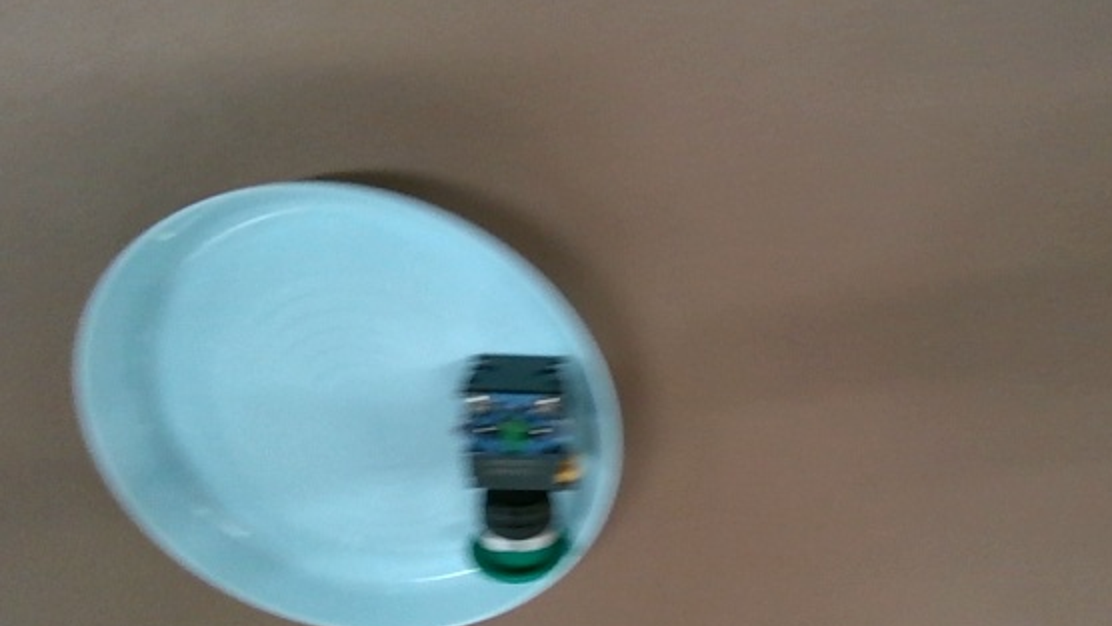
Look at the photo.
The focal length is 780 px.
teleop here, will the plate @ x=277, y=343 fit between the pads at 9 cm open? no
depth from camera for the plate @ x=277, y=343 Its depth is about 27.3 cm.
